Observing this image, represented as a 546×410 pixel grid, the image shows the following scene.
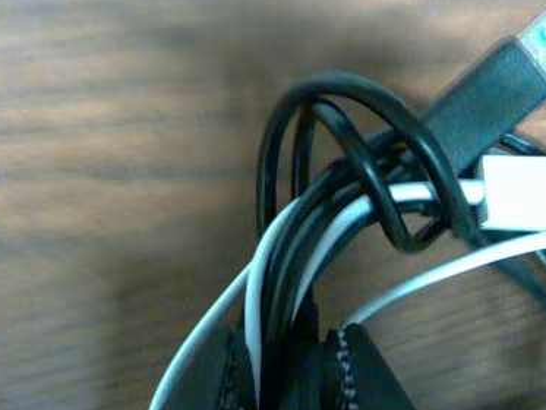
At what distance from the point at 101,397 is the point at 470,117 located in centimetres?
10.9

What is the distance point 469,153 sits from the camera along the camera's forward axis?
0.315 feet

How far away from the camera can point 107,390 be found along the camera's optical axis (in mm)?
121

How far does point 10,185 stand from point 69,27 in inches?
2.09

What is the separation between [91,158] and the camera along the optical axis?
0.14m

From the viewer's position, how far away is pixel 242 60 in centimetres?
14.8

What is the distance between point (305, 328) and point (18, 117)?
106mm

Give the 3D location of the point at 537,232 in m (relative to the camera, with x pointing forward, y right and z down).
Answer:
(0.097, 0.055, 0.006)

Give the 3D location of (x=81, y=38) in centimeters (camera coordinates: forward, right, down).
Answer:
(14.8, -6.0, -5.2)

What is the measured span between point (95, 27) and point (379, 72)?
0.298 feet

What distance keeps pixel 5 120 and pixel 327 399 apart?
123 mm

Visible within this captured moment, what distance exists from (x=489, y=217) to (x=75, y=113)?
0.12m

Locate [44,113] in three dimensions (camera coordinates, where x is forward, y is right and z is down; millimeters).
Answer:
(141, -67, -27)

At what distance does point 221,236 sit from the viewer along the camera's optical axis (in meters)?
0.13

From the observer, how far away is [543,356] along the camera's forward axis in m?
0.13

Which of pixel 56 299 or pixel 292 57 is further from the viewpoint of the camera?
pixel 292 57

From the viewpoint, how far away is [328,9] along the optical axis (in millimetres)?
155

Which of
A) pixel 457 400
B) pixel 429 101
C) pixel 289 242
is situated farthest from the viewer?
pixel 429 101

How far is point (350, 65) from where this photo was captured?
0.490ft

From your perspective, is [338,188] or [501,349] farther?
[501,349]

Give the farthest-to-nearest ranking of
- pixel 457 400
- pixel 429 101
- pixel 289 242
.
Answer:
pixel 429 101 → pixel 457 400 → pixel 289 242

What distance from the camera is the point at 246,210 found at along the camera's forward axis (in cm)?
13.5
